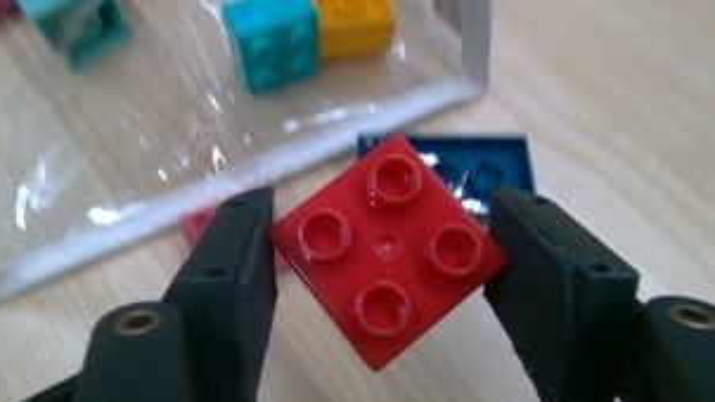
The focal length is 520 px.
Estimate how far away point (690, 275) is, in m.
0.19
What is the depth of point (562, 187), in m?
0.20
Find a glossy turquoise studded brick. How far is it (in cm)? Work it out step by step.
Location: (271, 17)
Edge pixels: (233, 51), (315, 26)
Apparent size = sqrt((315 - 233)^2 + (51 - 26)^2) = 86 px
Real size ≈ 3.1 cm
Depth = focal length * real size / apparent size = 520 * 3.1 / 86 = 18.7 cm
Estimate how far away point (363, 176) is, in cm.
9.5
